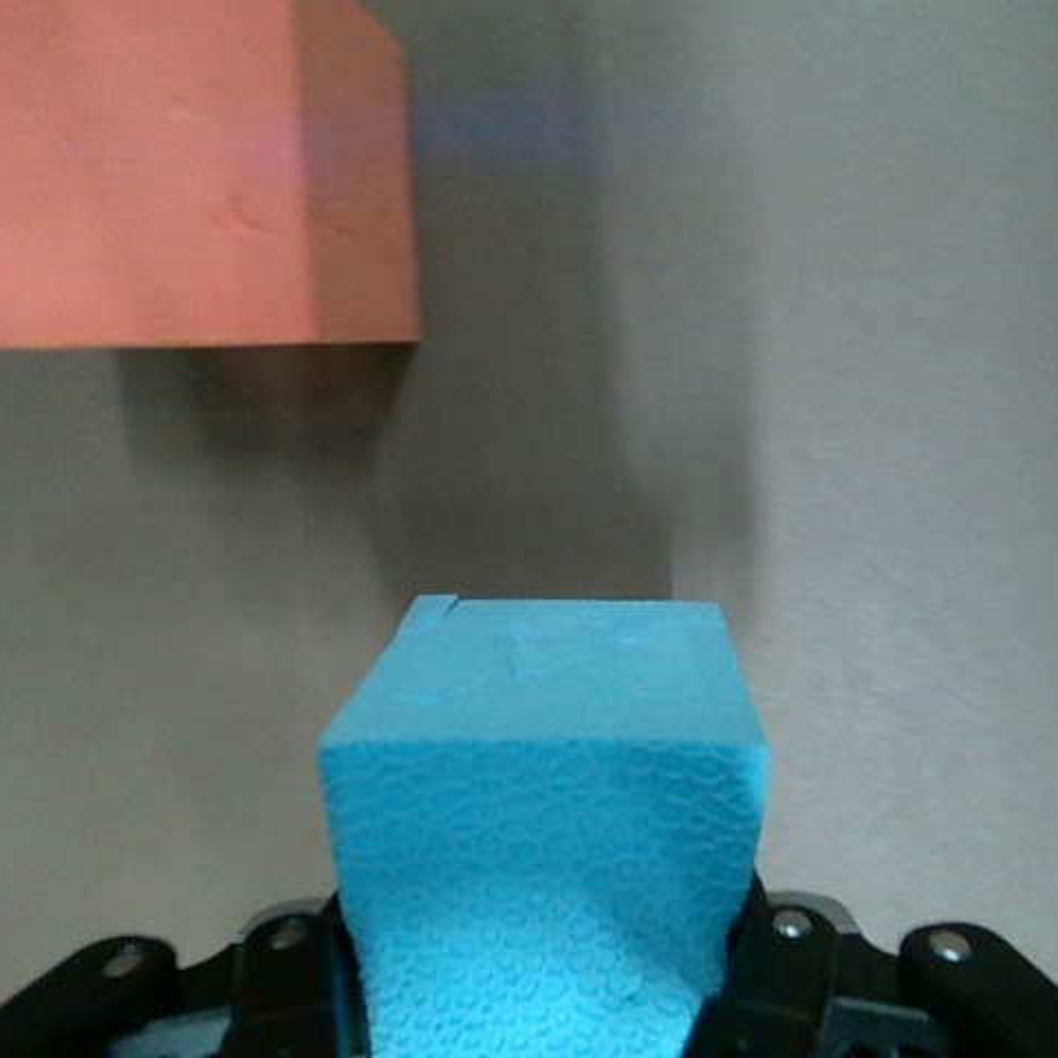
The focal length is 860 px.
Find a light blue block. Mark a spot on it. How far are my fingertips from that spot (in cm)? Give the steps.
Where the fingertips would meet: pixel (561, 843), depth ≈ 16.4 cm
Light blue block: pixel (547, 770), depth ≈ 11.1 cm
Forward = object depth - fingertip depth = 11.1 - 16.4 = -5.3 cm
Right of the fingertips ≈ 0.2 cm
Down from the fingertips ≈ -2.9 cm
Straight-line distance = √(forward² + right² + down²) = √((-5.3)² + 0.2² + (-2.9)²) = 6.0 cm
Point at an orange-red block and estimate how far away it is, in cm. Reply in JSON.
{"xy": [179, 170], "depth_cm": 13.0}
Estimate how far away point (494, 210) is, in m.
0.188
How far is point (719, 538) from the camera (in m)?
0.199
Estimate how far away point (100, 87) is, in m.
0.128
